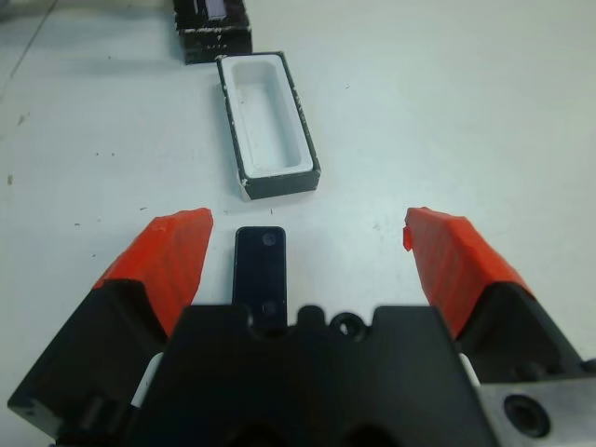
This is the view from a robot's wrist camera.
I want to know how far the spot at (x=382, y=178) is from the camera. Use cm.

19.0 centimetres

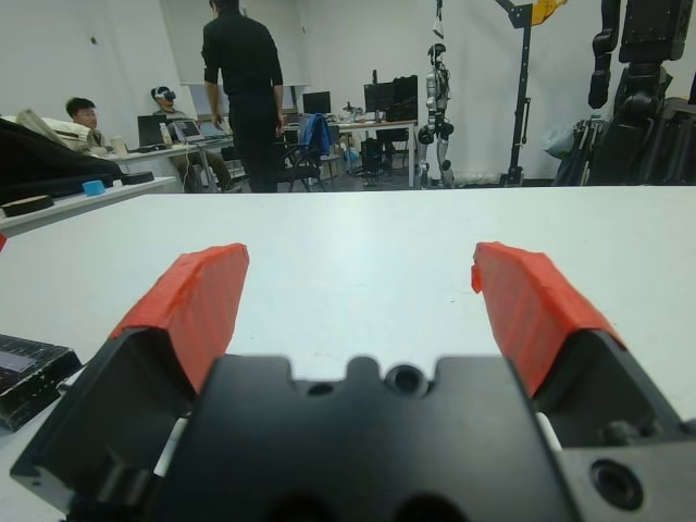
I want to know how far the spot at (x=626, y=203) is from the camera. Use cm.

44.3 centimetres

